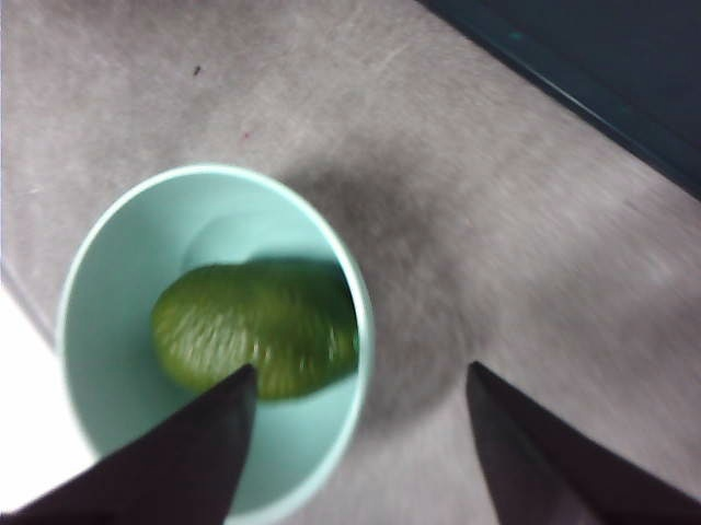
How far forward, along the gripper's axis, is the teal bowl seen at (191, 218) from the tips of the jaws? 0.087 meters
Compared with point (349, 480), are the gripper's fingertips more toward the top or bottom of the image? top
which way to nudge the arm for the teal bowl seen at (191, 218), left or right left
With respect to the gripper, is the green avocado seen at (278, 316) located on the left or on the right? left
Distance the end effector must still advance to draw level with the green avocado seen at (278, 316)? 0.046 meters
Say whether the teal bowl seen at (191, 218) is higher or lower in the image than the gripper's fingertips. higher
